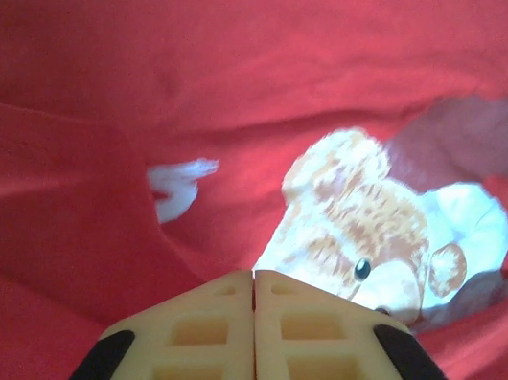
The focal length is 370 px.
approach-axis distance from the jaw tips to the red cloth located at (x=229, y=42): 69 millimetres.
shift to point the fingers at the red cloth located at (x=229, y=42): Left: 8 millimetres, up: 48 millimetres.
